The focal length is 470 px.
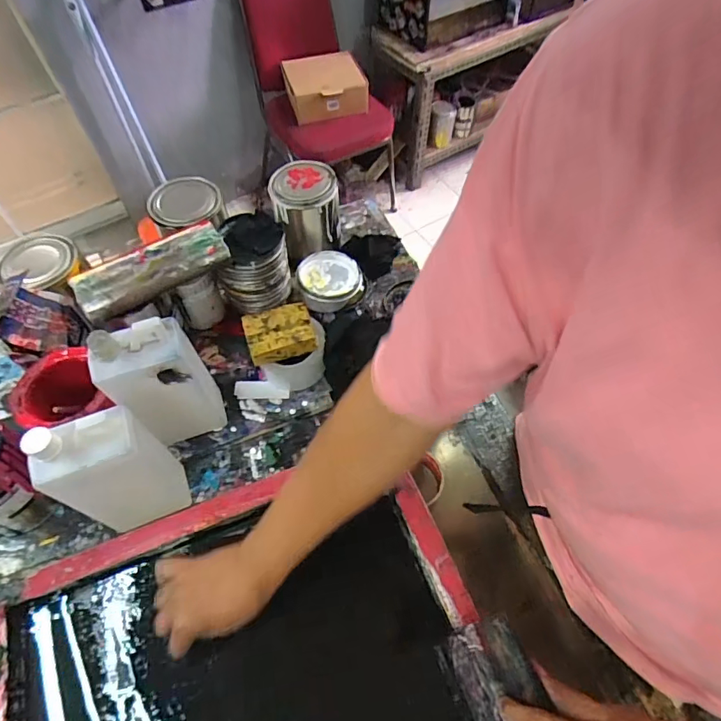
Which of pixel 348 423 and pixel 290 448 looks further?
pixel 290 448

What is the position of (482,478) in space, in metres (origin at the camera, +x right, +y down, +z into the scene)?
(0.168, 0.163, 0.648)

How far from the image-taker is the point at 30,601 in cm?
53.4

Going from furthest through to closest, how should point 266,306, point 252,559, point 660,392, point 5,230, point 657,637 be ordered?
point 5,230 → point 266,306 → point 252,559 → point 657,637 → point 660,392

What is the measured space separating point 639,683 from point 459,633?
23.3 cm

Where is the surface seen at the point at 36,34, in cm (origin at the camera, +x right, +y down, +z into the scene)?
(-100.3, -101.1, 145.9)

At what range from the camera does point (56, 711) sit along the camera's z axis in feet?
1.630

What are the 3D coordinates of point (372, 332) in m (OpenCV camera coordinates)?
(0.017, -0.040, 0.677)

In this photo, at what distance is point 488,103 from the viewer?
225.6 cm

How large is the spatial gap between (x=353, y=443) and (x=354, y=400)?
1.46 inches

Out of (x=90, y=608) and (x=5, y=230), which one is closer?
(x=90, y=608)

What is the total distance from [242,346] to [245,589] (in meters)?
0.385

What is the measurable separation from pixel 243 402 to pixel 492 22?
207.9 cm

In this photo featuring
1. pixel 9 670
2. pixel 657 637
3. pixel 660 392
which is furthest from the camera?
pixel 9 670

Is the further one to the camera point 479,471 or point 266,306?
point 266,306

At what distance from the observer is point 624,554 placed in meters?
0.329

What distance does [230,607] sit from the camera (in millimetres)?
460

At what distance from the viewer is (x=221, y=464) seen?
656mm

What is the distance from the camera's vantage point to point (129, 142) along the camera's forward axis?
5.929 feet

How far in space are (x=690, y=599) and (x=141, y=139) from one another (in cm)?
212.6

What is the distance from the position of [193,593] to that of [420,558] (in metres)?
0.241

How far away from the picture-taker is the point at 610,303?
224mm

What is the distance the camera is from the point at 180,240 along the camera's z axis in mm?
646
